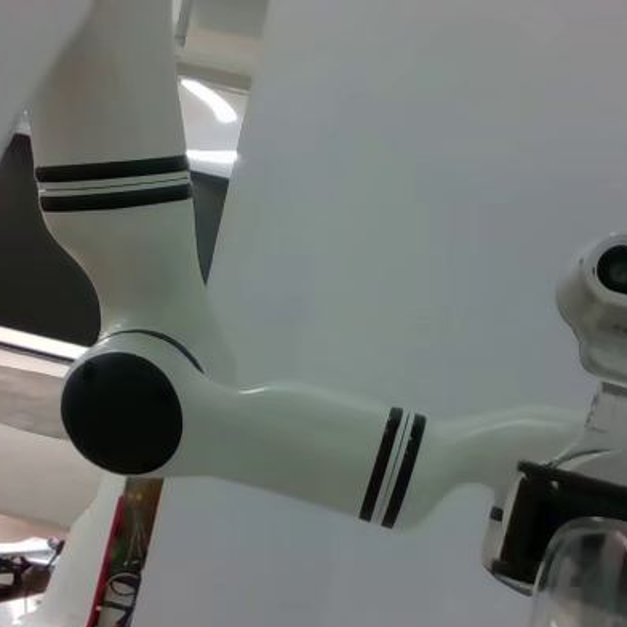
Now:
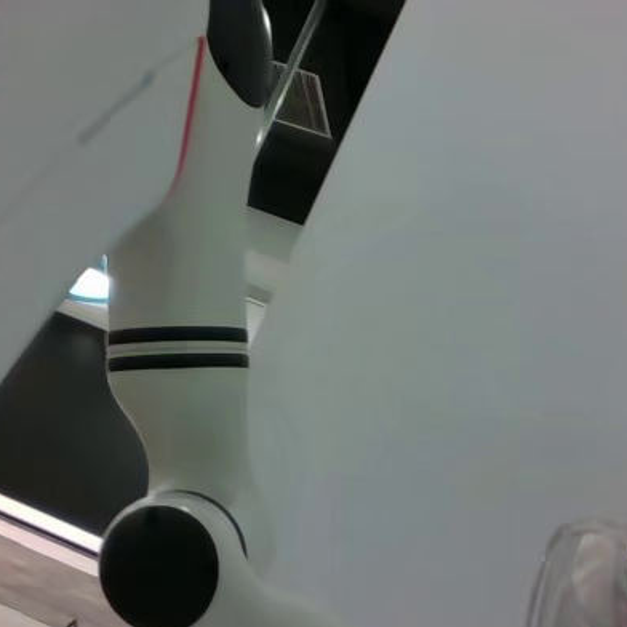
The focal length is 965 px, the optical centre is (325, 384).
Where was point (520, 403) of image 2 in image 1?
[536, 162]
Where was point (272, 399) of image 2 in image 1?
[273, 205]
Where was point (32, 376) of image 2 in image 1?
[37, 214]
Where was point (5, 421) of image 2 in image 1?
[22, 264]
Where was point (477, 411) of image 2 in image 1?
[491, 179]
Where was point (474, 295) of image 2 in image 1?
[470, 49]
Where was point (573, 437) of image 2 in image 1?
[596, 188]
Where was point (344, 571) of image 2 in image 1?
[378, 369]
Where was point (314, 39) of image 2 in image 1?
out of view
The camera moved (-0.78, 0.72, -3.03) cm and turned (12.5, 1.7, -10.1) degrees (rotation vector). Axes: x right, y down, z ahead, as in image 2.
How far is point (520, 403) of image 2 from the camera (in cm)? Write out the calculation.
In image 1: (536, 162)
Lens distortion: small
With the camera's turn undone = (536, 162) rotated by (-12.5, -1.7, 10.1) degrees = (518, 412)
Parallax in y = 412 - 403 = 9 px, too small to triangulate
Estimated depth ≈ 72.2 cm
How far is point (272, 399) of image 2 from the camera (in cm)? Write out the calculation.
In image 1: (273, 205)
Lens distortion: small
With the camera's turn undone = (273, 205) rotated by (-12.5, -1.7, 10.1) degrees = (259, 408)
Parallax in x = 259 - 272 = -13 px
Pixels from centre = 259 - 325 = -66 px
Depth = (focal length · move right - pixels from centre · move ahead) / parallax = (965 · (-0.78) - (-66) · (-3.03)) / (-13) = (-752.7 - 199.98) / (-13) = -952.68 / (-13) = 73.3 cm
